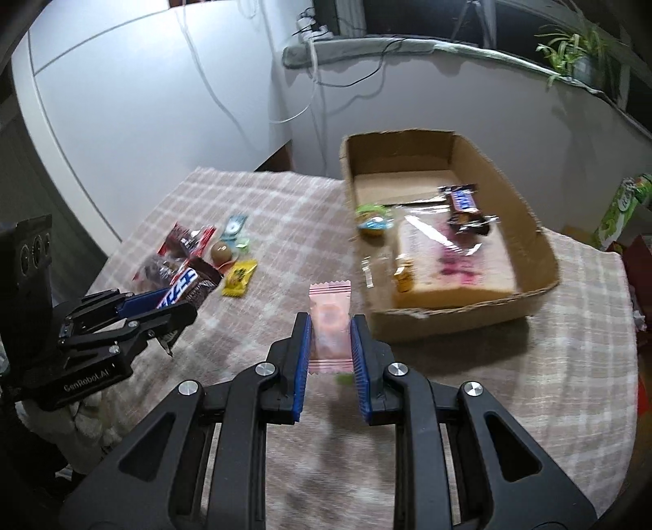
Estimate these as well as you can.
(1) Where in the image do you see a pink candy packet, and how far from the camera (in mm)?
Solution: (329, 326), 125 mm
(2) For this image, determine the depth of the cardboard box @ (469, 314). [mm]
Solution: 140
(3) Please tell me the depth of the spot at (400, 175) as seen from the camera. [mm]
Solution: 329
